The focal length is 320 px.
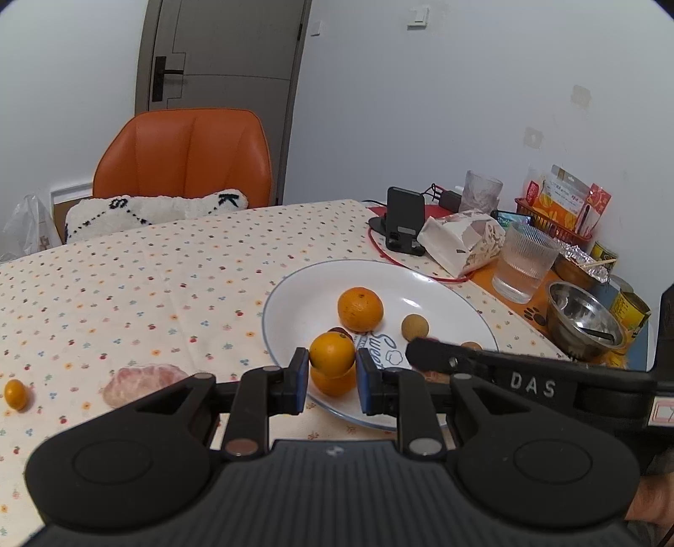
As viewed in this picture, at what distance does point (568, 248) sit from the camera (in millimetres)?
564

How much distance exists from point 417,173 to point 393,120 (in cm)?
24.4

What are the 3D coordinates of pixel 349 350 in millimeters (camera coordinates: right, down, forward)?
(7, 34, 153)

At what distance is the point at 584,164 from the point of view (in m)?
0.576

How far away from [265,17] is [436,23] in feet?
3.231

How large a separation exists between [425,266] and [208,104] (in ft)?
4.908

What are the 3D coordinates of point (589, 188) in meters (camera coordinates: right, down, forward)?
(0.586, -0.213, 0.516)

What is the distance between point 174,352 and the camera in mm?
241

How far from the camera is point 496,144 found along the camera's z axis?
78.5cm

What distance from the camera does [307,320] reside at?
287 mm

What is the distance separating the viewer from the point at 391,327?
30.8 cm

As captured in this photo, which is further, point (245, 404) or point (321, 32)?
point (321, 32)

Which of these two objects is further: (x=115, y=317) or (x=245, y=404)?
(x=115, y=317)

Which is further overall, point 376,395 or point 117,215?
point 117,215

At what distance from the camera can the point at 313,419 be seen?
214 mm

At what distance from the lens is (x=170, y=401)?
0.270 feet

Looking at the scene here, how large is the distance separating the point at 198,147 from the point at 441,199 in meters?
0.631
